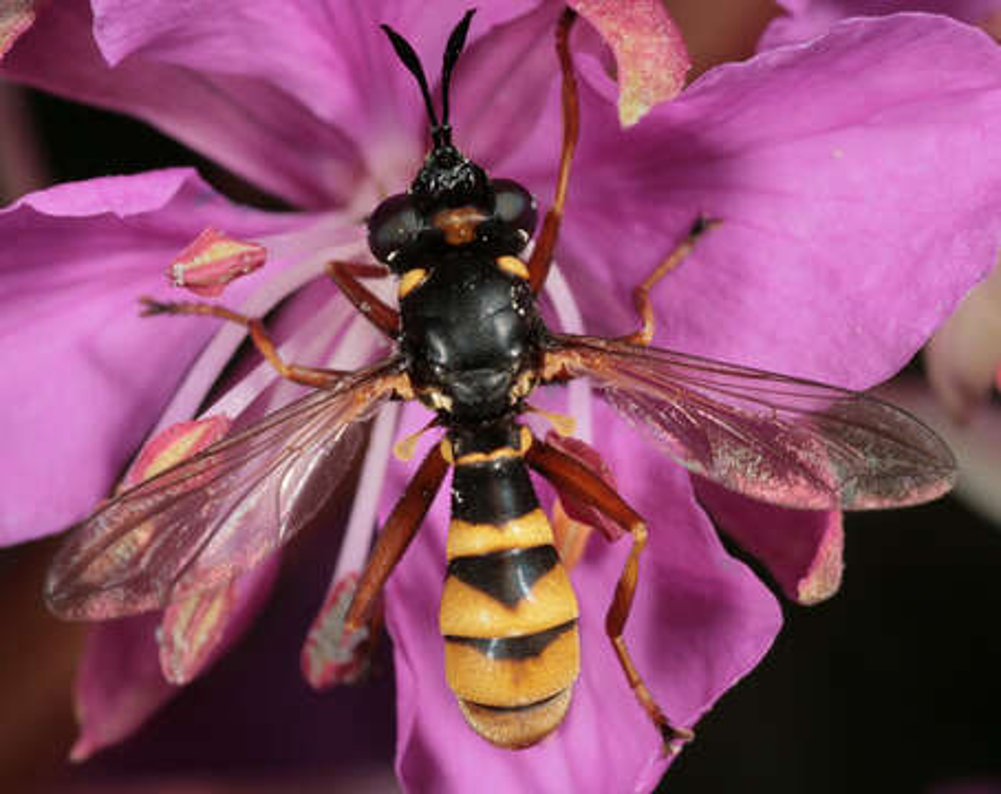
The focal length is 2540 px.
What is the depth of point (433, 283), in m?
0.05
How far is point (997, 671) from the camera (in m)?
0.07
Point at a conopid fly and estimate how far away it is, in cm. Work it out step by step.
Position in the image: (483, 442)
Opposite edges: (73, 534), (927, 428)
Size in the image = √((927 - 73)² + (534 - 428)²) = 861 px
Actual size ≈ 1.8 cm
Depth = focal length · actual size / size in the image = 2540 · 1.8 / 861 = 5.3 cm
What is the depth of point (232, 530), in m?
0.05
